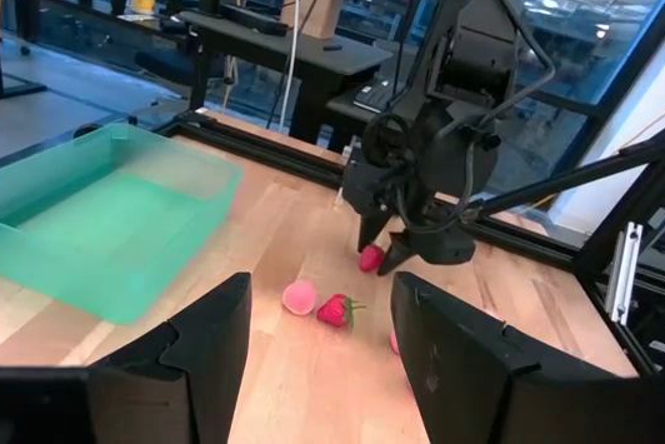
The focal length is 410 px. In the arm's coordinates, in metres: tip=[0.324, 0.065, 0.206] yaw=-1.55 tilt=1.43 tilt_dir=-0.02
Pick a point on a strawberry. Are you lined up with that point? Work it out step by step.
Strawberry: at (335, 313)
Going straight down, the gripper lands: below the picture
Error right in the picture ≈ 0.090 m
Error up in the picture ≈ 0.226 m
Picture right, in the arm's axes = (cos(yaw), sin(yaw)) = (cos(-1.55), sin(-1.55)) = (0.021, -1.000)
Picture up, in the arm's axes = (-sin(yaw), cos(yaw)) = (1.000, 0.021)
Move = error right · picture right + error up · picture up = 0.090 · (0.021, -1.000) + 0.226 · (1.000, 0.021) = (0.228, -0.085) m
New position = tip + move = (0.324, 0.065) + (0.228, -0.085) = (0.552, -0.020) m
Length of the move = √(0.228² + (-0.085)²) = 0.243 m
Lined up (within 0.02 m)? 0.243 ≥ 0.02, so no
